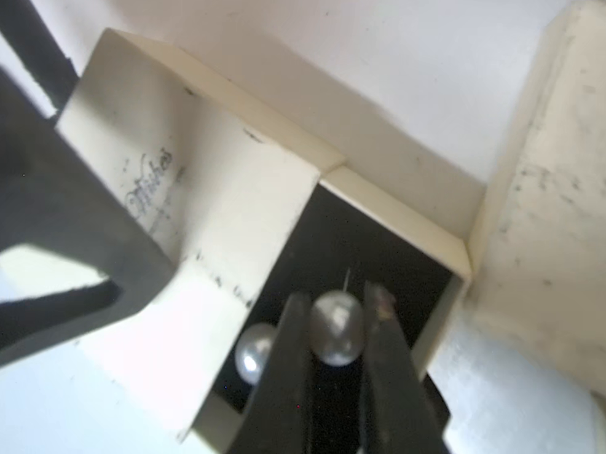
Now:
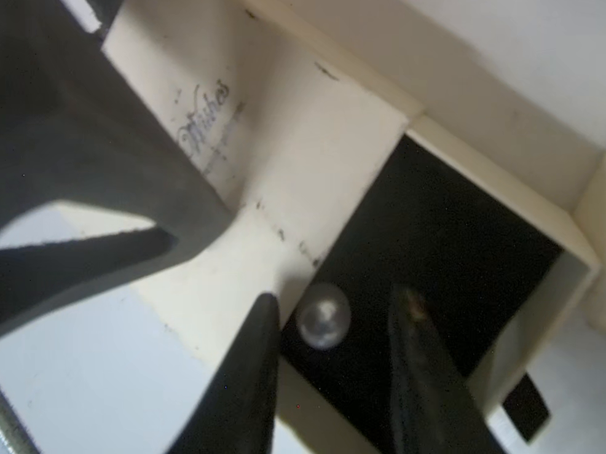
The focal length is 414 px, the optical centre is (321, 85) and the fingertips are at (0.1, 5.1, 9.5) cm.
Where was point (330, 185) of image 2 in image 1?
[258, 233]
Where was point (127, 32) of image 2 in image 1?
[78, 113]
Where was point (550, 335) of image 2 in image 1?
[441, 339]
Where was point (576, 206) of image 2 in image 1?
[468, 234]
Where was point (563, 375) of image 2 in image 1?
[454, 369]
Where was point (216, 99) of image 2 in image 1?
[160, 165]
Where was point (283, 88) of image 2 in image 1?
[216, 153]
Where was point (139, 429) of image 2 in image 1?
out of view
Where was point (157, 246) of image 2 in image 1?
[105, 299]
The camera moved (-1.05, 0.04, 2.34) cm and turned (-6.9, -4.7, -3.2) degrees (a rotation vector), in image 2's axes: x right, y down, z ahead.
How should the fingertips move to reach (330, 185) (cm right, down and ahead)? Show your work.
Match in image 1: (258, 233)
Lens distortion: small
Without the rotation = (258, 233) rotated by (6.9, 4.7, 3.2) degrees = (288, 175)
Parallax in x = 288 - 330 = -42 px
Pixels from centre = 288 - 321 = -33 px
Depth = (focal length * move right - pixels from centre * move ahead) / parallax = (414 * (-1.05) - (-33) * 2.34) / (-42) = (-434.7 - (-77.22)) / (-42) = -357.48 / (-42) = 8.5 cm
Right of the camera: about 0.2 cm
Down from the camera: about 1.9 cm
From the fingertips = (right, down, depth) - fingertips = (0.2, 1.9, 8.5) - (0.1, 5.1, 9.5) = (0.1, -3.2, -1.0) cm
Would the fingertips close on that exact spot? no
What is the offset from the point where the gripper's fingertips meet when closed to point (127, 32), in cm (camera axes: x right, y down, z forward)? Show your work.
Match in image 1: (78, 113)
Lens distortion: small, but non-square pixels can throw off triangulation
Estimated depth: about 11.0 cm
Right of the camera = (x - centre x) * depth / focal length = (127 - 321) * 11.0 / 414 = -5.2 cm
Down from the camera = (y - centre y) * depth / focal length = (32 - 85) * 11.0 / 414 = -1.4 cm
From the fingertips = (right, down, depth) - fingertips = (-5.2, -1.4, 11.0) - (0.1, 5.1, 9.5) = (-5.3, -6.5, 1.5) cm
Would the fingertips close on that exact spot? no
